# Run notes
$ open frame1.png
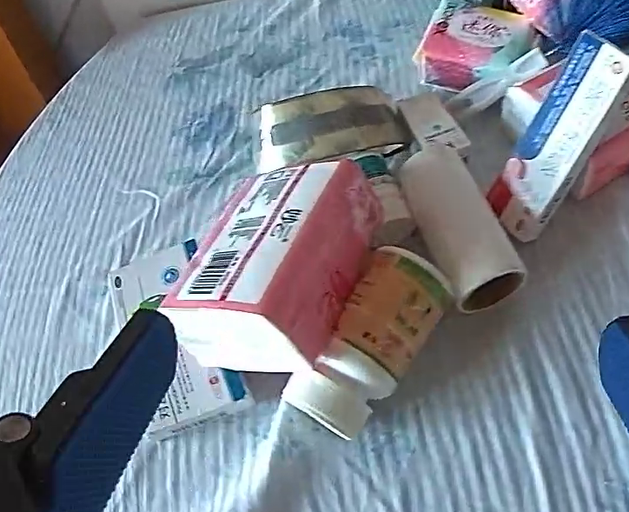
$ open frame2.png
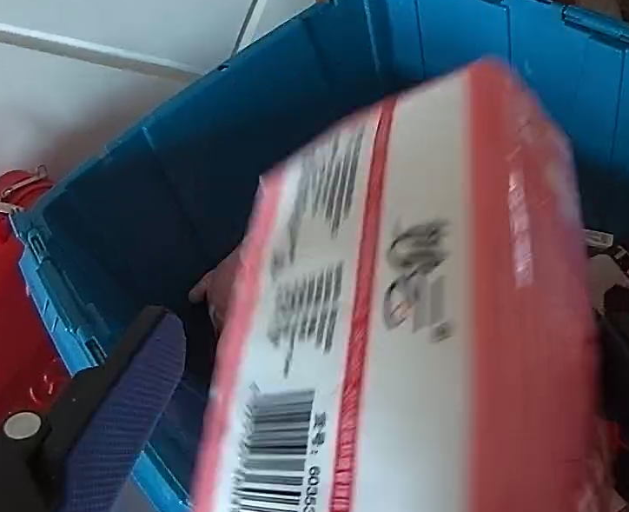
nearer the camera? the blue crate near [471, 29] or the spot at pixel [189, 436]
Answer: spot at pixel [189, 436]
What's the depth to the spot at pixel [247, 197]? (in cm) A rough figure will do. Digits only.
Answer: 47
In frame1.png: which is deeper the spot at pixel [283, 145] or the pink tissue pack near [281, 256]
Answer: spot at pixel [283, 145]
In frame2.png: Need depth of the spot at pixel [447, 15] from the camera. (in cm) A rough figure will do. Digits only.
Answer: 42
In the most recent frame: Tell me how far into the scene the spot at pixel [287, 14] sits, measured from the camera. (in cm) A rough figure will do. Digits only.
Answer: 65
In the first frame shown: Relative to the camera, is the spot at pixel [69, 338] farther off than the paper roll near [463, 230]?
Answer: yes
